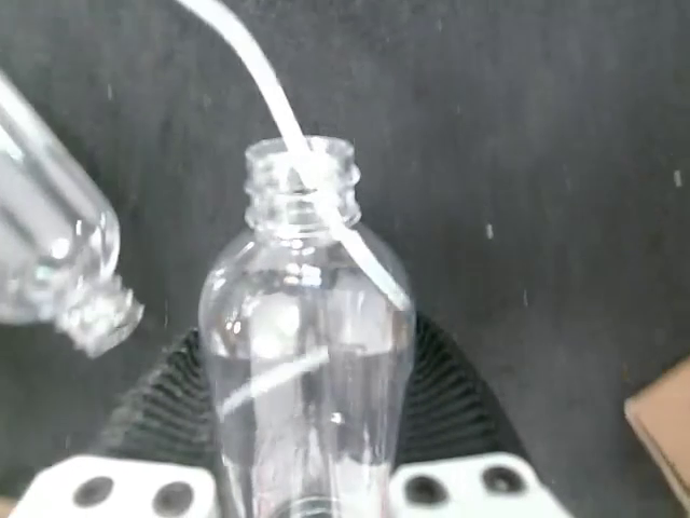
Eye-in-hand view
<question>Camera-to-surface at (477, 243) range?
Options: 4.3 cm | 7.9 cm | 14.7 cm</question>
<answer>14.7 cm</answer>
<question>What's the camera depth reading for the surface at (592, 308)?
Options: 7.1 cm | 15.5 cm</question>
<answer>15.5 cm</answer>
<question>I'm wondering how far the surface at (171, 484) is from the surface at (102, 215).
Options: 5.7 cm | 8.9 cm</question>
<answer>8.9 cm</answer>
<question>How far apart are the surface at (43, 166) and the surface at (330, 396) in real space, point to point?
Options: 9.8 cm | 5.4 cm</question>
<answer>9.8 cm</answer>
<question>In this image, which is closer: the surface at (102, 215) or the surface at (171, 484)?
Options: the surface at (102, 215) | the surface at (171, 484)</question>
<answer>the surface at (171, 484)</answer>
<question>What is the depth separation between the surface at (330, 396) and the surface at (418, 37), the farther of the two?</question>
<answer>2.4 cm.</answer>
